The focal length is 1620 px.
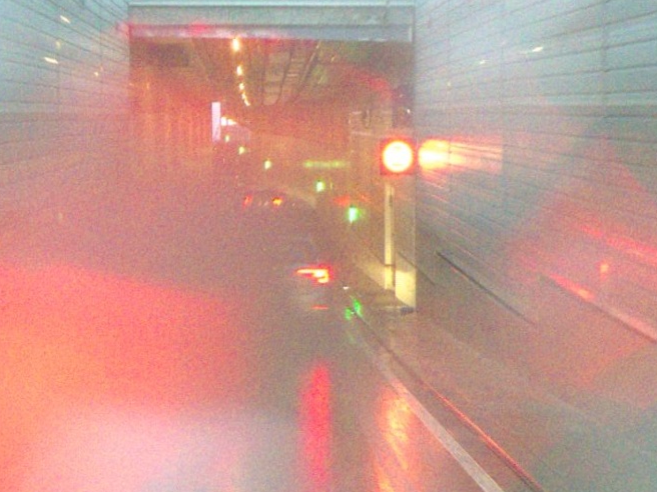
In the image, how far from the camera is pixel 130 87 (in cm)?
2655

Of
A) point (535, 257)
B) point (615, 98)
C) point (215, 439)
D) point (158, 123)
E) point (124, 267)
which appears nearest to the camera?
point (615, 98)

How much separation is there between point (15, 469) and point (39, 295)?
191 inches

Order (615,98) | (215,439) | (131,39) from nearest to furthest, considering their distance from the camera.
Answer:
1. (615,98)
2. (215,439)
3. (131,39)

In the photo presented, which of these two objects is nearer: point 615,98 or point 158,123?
point 615,98

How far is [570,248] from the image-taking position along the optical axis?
563 inches

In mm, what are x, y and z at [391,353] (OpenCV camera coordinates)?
(817, 1352, 21273)

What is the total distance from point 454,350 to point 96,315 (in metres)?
4.60

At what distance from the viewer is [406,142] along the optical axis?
2786 cm

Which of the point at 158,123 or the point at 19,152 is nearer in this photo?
the point at 19,152

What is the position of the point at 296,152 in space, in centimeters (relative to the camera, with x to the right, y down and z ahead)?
(-42, -118, 2125)

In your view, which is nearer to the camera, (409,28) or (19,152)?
(19,152)

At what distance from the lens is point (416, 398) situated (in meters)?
15.8

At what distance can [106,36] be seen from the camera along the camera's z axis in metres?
22.5

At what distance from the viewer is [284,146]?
2117 cm

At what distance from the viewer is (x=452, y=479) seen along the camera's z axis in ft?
34.2

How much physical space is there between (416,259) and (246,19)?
16.3 ft

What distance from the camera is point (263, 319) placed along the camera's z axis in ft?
69.5

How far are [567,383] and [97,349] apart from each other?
761 cm

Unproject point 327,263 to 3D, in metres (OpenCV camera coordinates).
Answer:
(-0.01, 0.22, 21.40)

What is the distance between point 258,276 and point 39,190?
238 inches

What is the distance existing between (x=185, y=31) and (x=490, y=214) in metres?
9.78

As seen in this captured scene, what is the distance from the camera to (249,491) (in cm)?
2094
